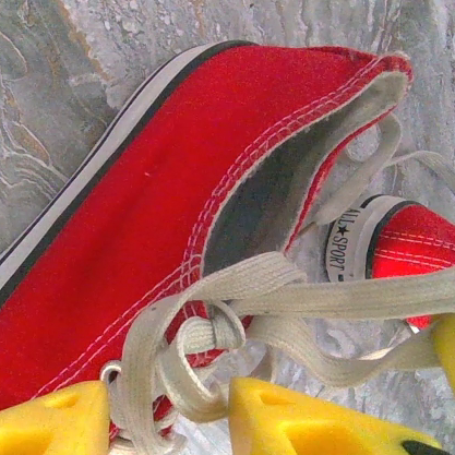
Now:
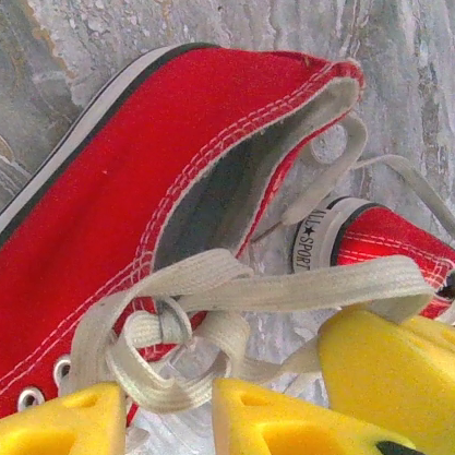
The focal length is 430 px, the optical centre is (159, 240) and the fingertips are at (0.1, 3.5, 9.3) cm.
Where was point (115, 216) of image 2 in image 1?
[159, 218]
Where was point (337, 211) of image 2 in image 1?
[372, 209]
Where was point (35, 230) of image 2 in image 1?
[77, 234]
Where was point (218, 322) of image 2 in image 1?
[273, 328]
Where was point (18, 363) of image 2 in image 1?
[63, 369]
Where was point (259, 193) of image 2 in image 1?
[302, 193]
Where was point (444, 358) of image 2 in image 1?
out of view
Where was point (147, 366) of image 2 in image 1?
[192, 372]
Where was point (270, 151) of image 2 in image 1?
[311, 149]
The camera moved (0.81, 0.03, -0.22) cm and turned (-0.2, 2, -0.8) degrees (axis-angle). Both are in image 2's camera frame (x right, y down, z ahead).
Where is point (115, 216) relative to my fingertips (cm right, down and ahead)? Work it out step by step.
Match in image 1: (159, 218)
Lens distortion: small
Without the rotation = (159, 218) rotated by (0.2, -2, 0.8) degrees = (144, 216)
Parallax in x = 144 − 115 = 29 px
Pixels from centre = 144 − 159 = -15 px
Depth = (focal length × move right − pixels from centre × move ahead) ÷ parallax = (430 × 0.81 − (-15) × (-0.22)) ÷ 29 = (348.3 − 3.3) ÷ 29 = 345 ÷ 29 = 11.9 cm
Right of the camera = (x − centre x) × depth ÷ focal length = (115 − 159) × 11.9 ÷ 430 = -1.2 cm
Down from the camera = (y − centre y) × depth ÷ focal length = (216 − 240) × 11.9 ÷ 430 = -0.7 cm
From the fingertips = (right, down, depth) − fingertips = (-1.2, -0.7, 11.9) − (0.1, 3.5, 9.3) = (-1.3, -4.2, 2.6) cm
Between the fingers? no
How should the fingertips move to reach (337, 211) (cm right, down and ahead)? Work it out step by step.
Match in image 1: (372, 209)
Lens distortion: small
Without the rotation = (372, 209) rotated by (0.2, -2, 0.8) degrees = (354, 211)
Parallax in x = 354 − 337 = 17 px
Pixels from centre = 354 − 159 = 195 px
Depth = (focal length × move right − pixels from centre × move ahead) ÷ parallax = (430 × 0.81 − 195 × (-0.22)) ÷ 17 = (348.3 − (-42.9)) ÷ 17 = 391.2 ÷ 17 = 23.0 cm
Right of the camera = (x − centre x) × depth ÷ focal length = (337 − 159) × 23.0 ÷ 430 = 9.5 cm
Down from the camera = (y − centre y) × depth ÷ focal length = (211 − 240) × 23.0 ÷ 430 = -1.6 cm
From the fingertips = (right, down, depth) − fingertips = (9.5, -1.6, 23.0) − (0.1, 3.5, 9.3) = (9.4, -5.1, 13.7) cm
Between the fingers? no
